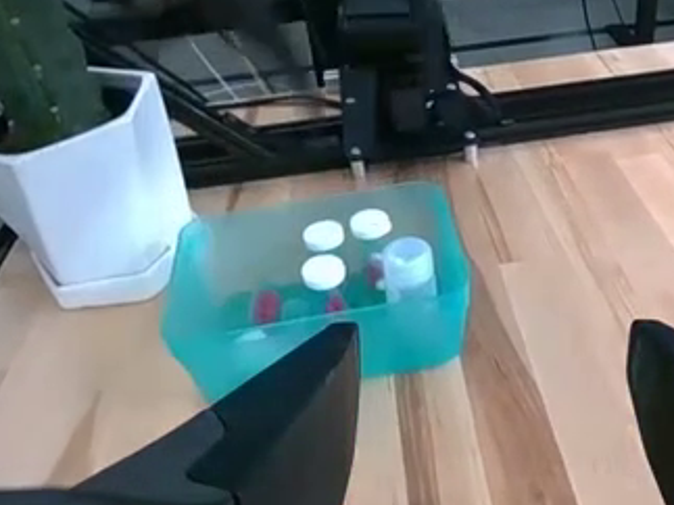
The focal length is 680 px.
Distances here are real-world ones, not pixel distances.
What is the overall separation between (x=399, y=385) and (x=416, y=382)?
0.035 feet

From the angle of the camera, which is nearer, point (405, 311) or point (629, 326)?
point (405, 311)

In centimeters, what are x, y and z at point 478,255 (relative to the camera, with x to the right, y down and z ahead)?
(10.9, 0.2, 50.7)

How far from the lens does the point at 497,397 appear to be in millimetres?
402

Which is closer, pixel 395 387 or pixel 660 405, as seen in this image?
pixel 660 405

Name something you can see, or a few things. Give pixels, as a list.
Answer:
- teal bin (318, 305)

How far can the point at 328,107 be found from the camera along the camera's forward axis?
731mm

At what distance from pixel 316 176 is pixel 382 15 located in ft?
0.51

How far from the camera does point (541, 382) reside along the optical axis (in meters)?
0.41

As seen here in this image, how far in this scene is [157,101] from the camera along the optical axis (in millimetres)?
513

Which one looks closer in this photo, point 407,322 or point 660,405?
point 660,405

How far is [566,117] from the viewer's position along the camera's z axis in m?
0.62

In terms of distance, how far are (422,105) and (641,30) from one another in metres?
2.29

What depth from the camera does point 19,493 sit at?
0.04m

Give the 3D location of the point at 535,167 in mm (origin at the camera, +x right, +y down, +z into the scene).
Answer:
(179, -76, 587)

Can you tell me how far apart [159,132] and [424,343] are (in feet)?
0.81

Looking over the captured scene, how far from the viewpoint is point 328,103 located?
73.9 cm

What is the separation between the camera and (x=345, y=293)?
1.504 feet
